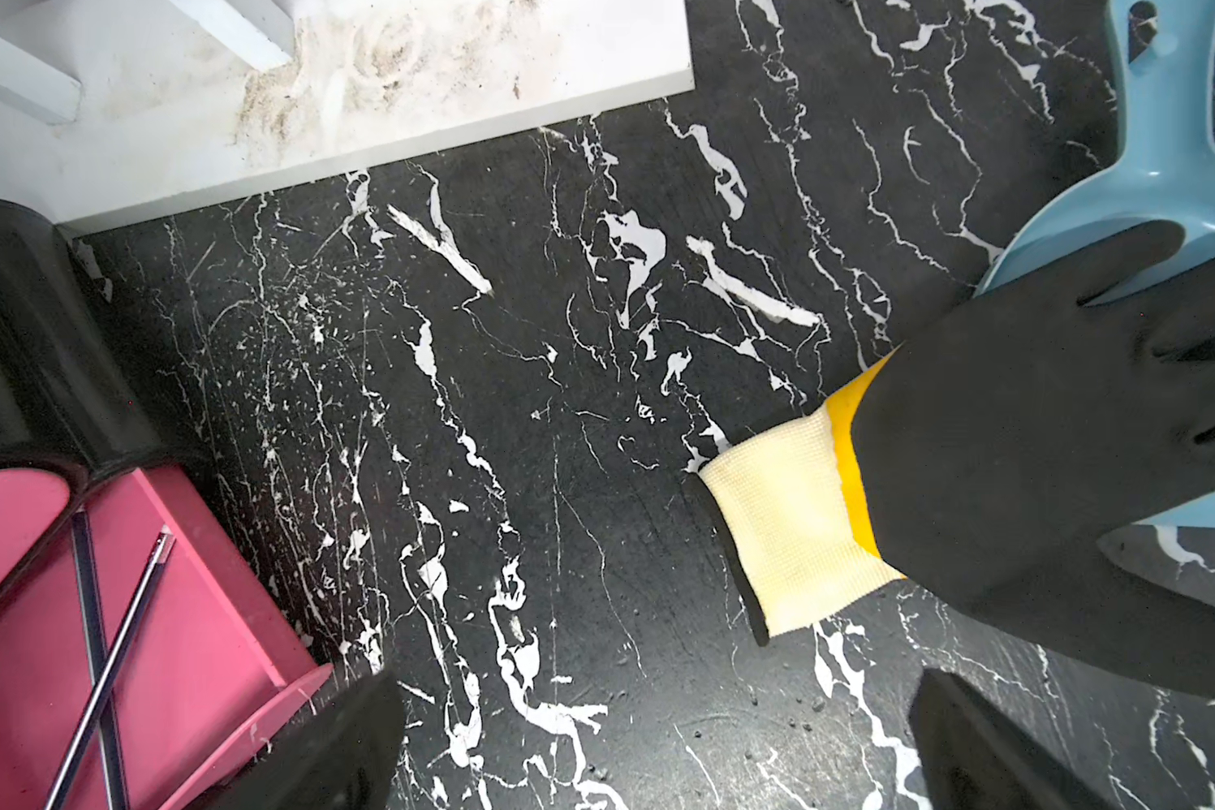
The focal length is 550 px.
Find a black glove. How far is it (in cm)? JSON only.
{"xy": [1083, 444], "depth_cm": 20.2}
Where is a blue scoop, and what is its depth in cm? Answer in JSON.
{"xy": [1169, 65], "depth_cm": 20.8}
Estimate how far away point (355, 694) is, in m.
0.082
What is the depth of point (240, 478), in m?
0.308
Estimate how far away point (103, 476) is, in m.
0.253
